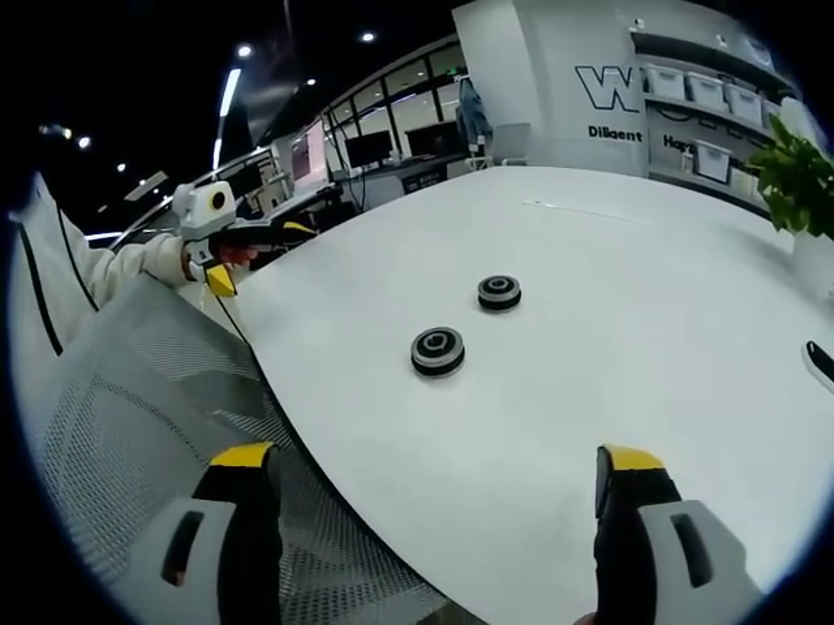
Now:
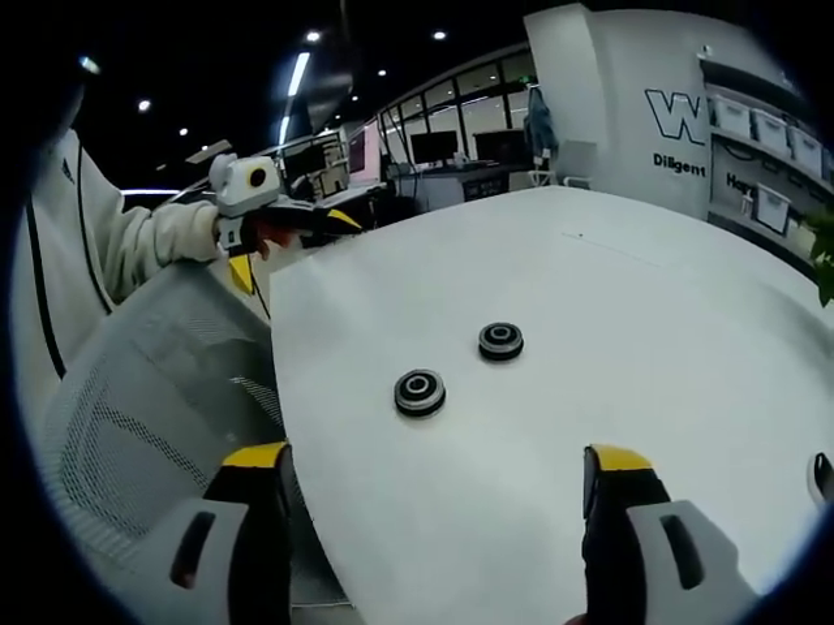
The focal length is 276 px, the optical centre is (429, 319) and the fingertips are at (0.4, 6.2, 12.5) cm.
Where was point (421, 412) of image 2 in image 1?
[443, 368]
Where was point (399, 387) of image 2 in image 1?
[416, 346]
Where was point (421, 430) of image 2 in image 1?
[445, 389]
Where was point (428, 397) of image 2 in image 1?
[448, 353]
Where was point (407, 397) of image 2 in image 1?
[426, 355]
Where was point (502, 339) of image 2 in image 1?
[501, 289]
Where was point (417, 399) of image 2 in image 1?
[437, 355]
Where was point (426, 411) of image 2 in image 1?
[447, 367]
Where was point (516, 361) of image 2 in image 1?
[517, 309]
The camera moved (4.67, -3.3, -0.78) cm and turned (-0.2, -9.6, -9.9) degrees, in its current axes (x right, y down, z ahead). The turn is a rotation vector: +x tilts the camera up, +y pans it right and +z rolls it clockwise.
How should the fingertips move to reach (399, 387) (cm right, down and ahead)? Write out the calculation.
In image 1: (416, 346)
Lens distortion: small
With the camera's turn undone = (416, 346) rotated by (0.2, 9.6, 9.9) degrees = (458, 347)
Disparity in x = 458 - 399 = 59 px
Pixels from centre = 458 - 429 = 29 px
Depth = (focal length · move right - pixels from centre · move ahead) / disparity = (276 · 4.67 - 29 · (-0.78)) / 59 = (1288.92 - (-22.62)) / 59 = 1311.54 / 59 = 22.2 cm
Right of the camera ≈ -2.5 cm
Down from the camera ≈ 5.6 cm
Offset = (right, down, depth) - fingertips = (-2.5, 5.6, 22.2) - (0.4, 6.2, 12.5) = (-2.9, -0.6, 9.7) cm
Would the fingertips close on that exact spot? no
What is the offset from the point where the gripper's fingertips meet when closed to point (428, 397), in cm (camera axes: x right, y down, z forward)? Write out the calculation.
In image 1: (448, 353)
Lens distortion: small
With the camera's turn undone = (448, 353) rotated by (0.2, 9.6, 9.9) degrees = (489, 360)
Disparity in x = 489 - 428 = 61 px
Pixels from centre = 489 - 429 = 60 px
Depth = (focal length · move right - pixels from centre · move ahead) / disparity = (276 · 4.67 - 60 · (-0.78)) / 61 = (1288.92 - (-46.8)) / 61 = 1335.72 / 61 = 21.9 cm
Right of the camera ≈ -0.1 cm
Down from the camera ≈ 6.4 cm
Offset = (right, down, depth) - fingertips = (-0.1, 6.4, 21.9) - (0.4, 6.2, 12.5) = (-0.5, 0.2, 9.4) cm
Would the fingertips close on that exact spot? no
